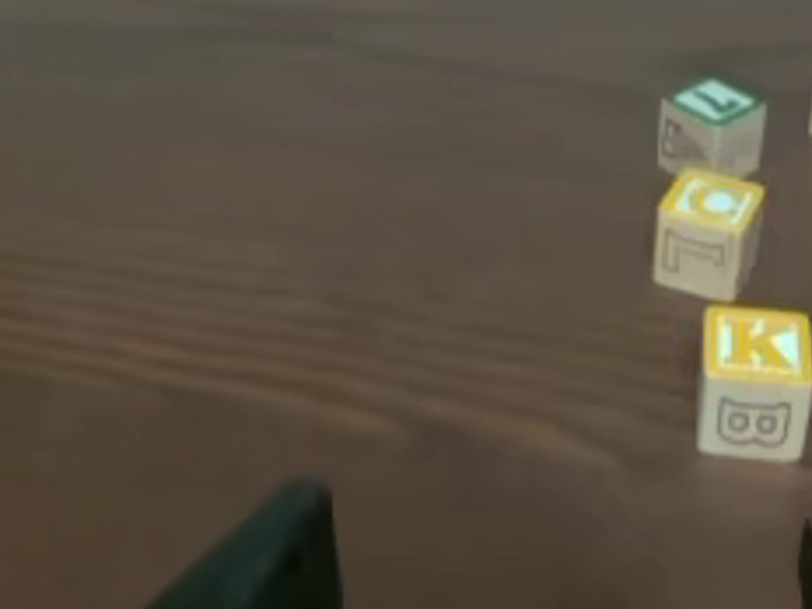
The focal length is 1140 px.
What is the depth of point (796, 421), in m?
0.313
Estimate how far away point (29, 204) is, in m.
0.424
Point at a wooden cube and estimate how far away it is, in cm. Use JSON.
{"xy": [754, 390], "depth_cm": 31.0}
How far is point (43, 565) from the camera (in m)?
0.286
